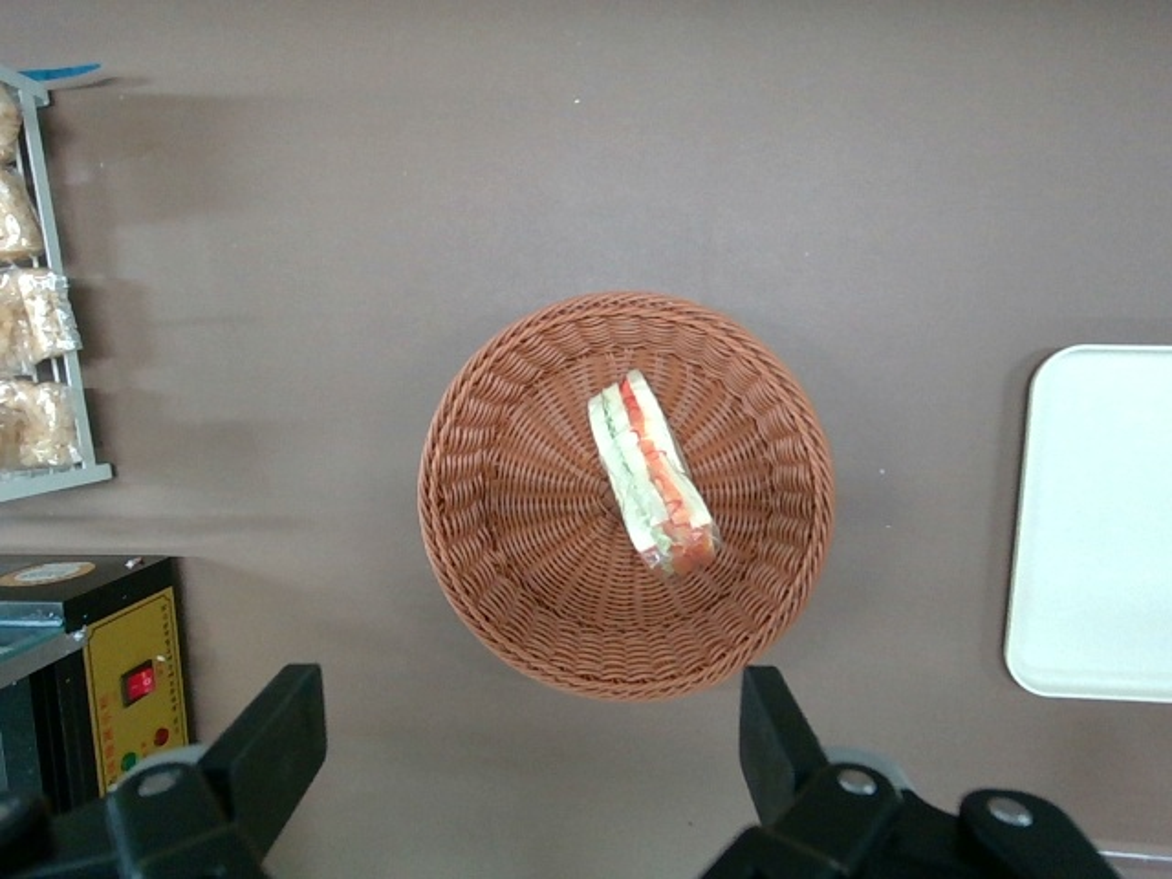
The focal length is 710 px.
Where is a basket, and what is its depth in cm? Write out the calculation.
Location: (495, 533)
Endpoints: (418, 496), (834, 496)
Span in the image = 834 - 418 = 416 px
True span ≈ 29.4 cm
Depth = focal length × true span / span in the image = 710 × 29.4 / 416 = 50.2 cm
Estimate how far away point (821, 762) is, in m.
0.113
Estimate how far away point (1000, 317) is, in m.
0.515
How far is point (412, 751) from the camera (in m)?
0.602
